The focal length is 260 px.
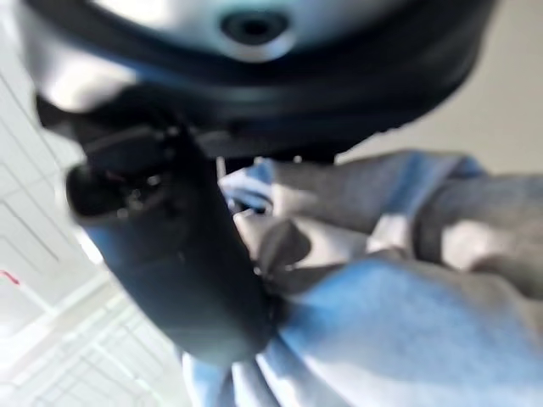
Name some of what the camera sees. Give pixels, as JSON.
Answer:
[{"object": "bunched cloth", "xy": [382, 322]}]

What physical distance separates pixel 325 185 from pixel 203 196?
2.04 inches

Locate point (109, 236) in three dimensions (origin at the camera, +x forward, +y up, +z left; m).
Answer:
(0.064, -0.006, 0.040)

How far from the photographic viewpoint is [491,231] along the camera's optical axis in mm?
79

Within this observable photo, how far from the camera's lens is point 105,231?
6.3 centimetres

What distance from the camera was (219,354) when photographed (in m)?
0.093

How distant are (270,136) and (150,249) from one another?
0.142 ft

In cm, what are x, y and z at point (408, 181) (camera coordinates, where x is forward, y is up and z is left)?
(9.1, 1.1, -4.9)

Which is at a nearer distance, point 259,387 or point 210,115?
point 210,115

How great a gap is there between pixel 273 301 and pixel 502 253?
0.074m

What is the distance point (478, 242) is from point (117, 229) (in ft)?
0.344

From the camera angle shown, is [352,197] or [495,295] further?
[352,197]

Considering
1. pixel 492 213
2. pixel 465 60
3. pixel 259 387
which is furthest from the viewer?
pixel 259 387

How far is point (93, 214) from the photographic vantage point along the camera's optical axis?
0.212 feet

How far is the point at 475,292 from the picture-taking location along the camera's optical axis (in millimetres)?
72

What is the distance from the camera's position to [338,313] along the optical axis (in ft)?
0.289

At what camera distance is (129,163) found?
0.062m

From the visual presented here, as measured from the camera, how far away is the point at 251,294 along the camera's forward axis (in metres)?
0.086
